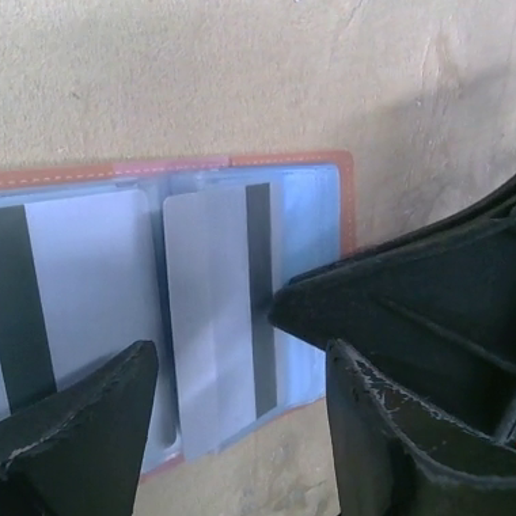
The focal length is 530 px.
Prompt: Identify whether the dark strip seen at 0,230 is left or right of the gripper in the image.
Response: left

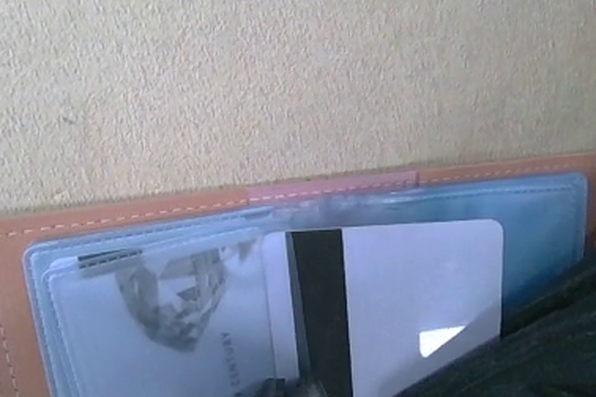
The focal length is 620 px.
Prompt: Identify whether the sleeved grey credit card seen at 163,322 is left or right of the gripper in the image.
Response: left

